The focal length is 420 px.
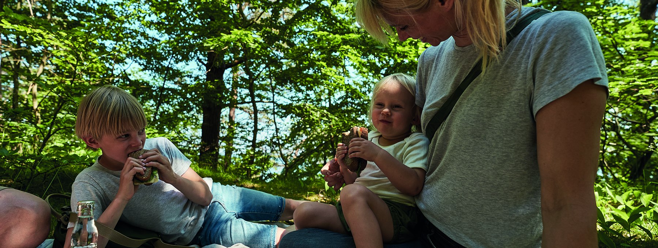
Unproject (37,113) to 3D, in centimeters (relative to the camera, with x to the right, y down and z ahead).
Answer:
(-439, -16, 629)

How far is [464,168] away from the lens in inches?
64.7

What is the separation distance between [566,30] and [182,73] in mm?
7360

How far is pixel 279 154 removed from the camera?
8.56 m

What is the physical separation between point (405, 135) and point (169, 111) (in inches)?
256

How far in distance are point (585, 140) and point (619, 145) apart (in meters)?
6.02

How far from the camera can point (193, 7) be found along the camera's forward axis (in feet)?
22.5

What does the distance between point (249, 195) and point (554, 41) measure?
233 centimetres

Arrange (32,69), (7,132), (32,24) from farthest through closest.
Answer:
(32,69)
(7,132)
(32,24)

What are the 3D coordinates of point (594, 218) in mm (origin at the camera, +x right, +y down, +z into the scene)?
(817, 292, 1280)

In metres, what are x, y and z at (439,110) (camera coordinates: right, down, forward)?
(0.47, -0.06, 1.78)

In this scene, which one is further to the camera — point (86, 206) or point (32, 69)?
point (32, 69)

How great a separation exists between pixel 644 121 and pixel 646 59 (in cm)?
154

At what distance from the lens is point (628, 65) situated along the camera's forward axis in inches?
197

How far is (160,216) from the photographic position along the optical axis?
2.46 m

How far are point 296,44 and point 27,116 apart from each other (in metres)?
4.05

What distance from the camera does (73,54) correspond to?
17.6 ft

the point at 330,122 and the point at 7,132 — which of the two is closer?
the point at 7,132

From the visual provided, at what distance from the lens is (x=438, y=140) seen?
5.88ft

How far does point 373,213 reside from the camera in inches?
75.0

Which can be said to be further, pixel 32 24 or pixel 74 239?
pixel 32 24

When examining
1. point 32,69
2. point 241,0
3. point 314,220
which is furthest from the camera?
point 32,69

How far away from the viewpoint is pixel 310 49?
687 cm
